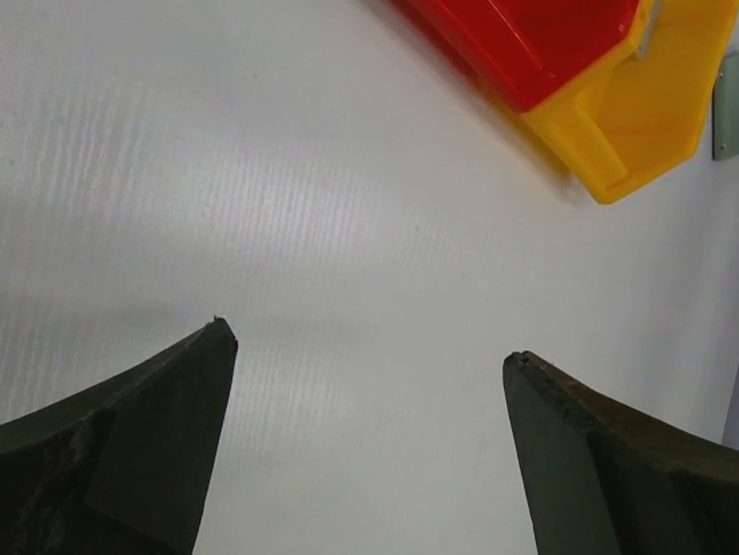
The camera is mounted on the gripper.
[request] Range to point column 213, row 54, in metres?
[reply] around 0.219 m
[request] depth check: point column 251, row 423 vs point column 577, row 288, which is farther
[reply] point column 577, row 288
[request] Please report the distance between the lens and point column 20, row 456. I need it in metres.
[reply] around 0.069 m
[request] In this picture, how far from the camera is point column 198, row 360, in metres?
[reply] around 0.129 m
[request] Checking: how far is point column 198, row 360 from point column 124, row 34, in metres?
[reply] around 0.139 m
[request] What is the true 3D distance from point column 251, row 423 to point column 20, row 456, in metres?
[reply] around 0.188 m
